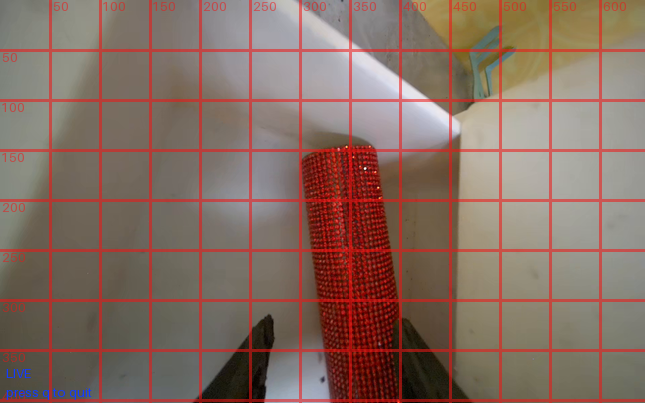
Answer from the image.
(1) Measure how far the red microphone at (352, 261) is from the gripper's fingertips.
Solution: Approx. 2.9 cm.
